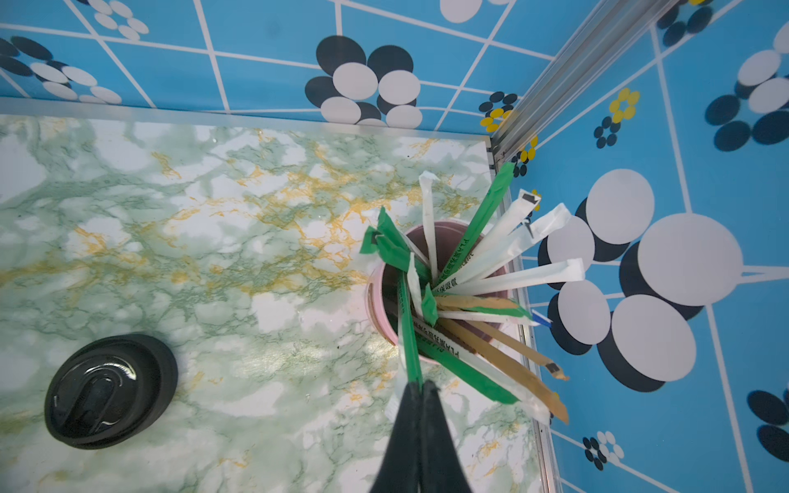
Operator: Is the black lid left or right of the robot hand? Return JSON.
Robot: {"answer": "left"}
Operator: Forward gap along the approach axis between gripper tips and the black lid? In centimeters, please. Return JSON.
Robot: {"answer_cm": 9.8}
